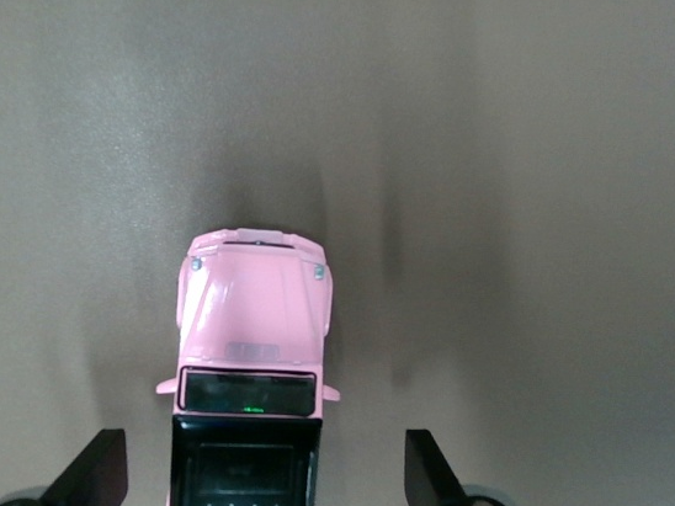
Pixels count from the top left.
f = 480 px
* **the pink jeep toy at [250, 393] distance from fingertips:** 32 millimetres
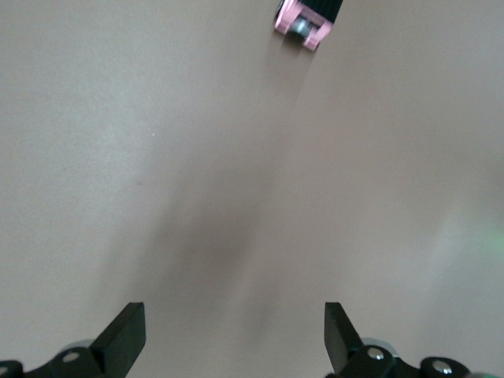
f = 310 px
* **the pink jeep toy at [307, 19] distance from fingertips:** 268 millimetres
